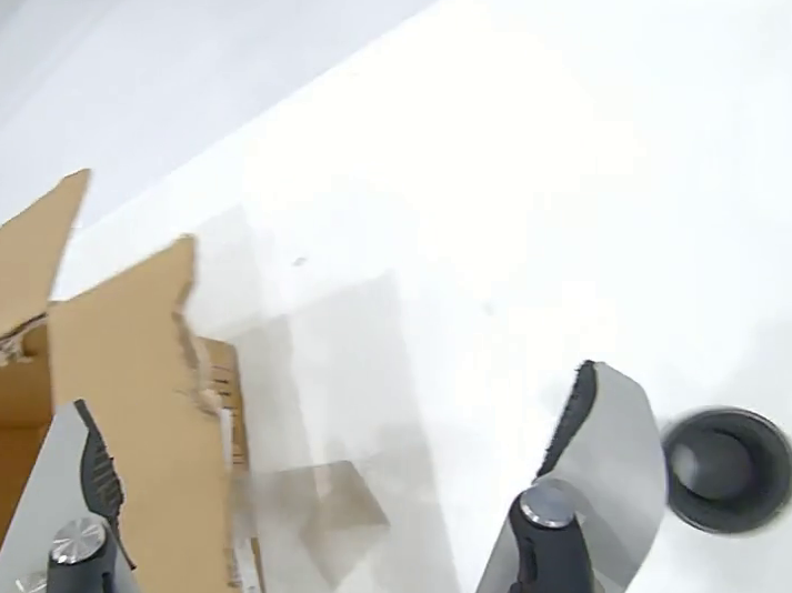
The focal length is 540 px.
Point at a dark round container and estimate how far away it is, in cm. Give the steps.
Position in the image: (727, 470)
Edges: (725, 408), (737, 535)
Apparent size = sqrt((737 - 725)**2 + (535 - 408)**2) = 128 px
True size ~ 5.0 cm
Depth = focal length * true size / apparent size = 540 * 5.0 / 128 = 21.1 cm
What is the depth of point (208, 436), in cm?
23.6
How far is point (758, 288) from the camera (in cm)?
26.3
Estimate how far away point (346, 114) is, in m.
0.417
